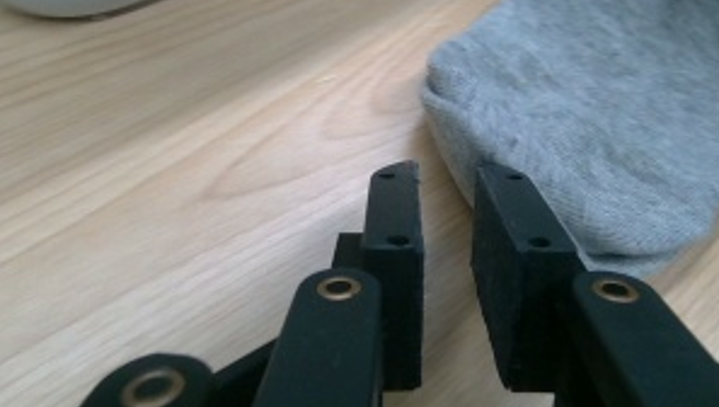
I'd like the distance from the camera to the point at <303, 122>. Measure in inches. Leave out the unit. Answer: 5.2
I want to know how far the point at <144, 119> is from the camera. Measure in inches. Leave out the unit. Answer: 5.1
I want to know how far the point at <441, 294> is from the camera. Measure in inches. Leave out the unit. Answer: 4.4
Does the camera see the point at <340, 296> at a greater distance than the point at <202, 178>? (Y/N) Answer: N
What's the depth of the point at <640, 248> in this frame in inches? Leave out the unit. Answer: 3.8
Tell me the distance from the camera to the point at <412, 323>. Measure in inches. Leave out the unit. Answer: 3.0
